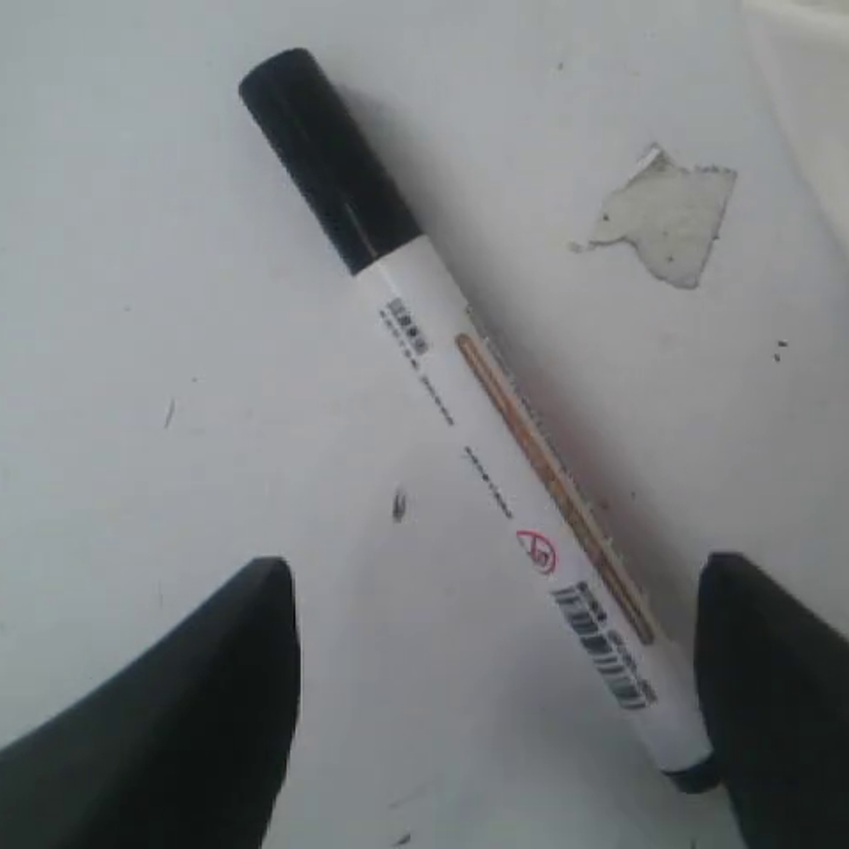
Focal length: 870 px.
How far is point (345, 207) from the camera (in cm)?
13.2
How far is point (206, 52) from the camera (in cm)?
14.0
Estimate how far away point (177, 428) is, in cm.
14.2
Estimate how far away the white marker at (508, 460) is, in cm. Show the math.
Physical span ~ 13.2 cm
Endpoints: (262, 64), (709, 785)
Span in the image = sqrt((709 - 262)**2 + (785 - 64)**2) = 848 px
Distance = focal length * physical span / span in the image = 870 * 13.2 / 848 = 13.5 cm
